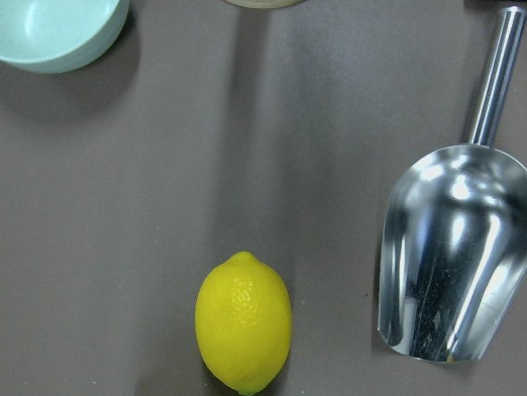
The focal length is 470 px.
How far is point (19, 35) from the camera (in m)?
0.38
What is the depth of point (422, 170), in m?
0.31
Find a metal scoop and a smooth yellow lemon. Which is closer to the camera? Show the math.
Metal scoop: at (463, 223), depth ≈ 31.3 cm
Smooth yellow lemon: at (243, 311), depth ≈ 28.5 cm
Compare the depths: 28.5 < 31.3
Closer to the camera: smooth yellow lemon
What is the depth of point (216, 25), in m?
0.38
